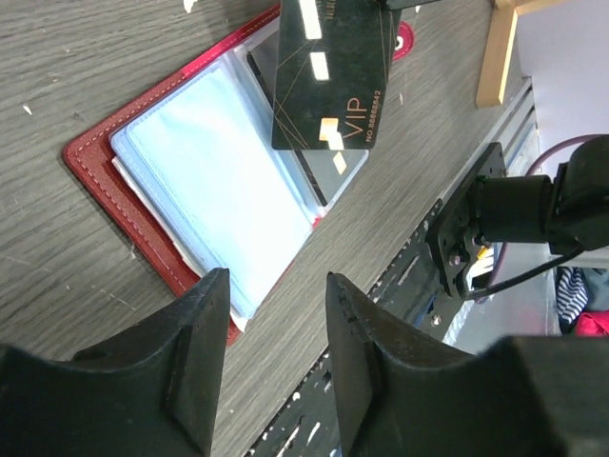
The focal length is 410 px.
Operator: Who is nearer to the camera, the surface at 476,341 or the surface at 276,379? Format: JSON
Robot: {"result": "surface at 276,379"}
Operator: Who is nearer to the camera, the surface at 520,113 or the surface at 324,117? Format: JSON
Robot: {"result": "surface at 324,117"}
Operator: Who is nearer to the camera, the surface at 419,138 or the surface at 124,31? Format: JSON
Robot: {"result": "surface at 124,31"}
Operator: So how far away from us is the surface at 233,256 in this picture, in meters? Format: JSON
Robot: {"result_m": 0.173}
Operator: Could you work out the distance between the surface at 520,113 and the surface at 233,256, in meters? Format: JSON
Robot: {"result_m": 0.536}
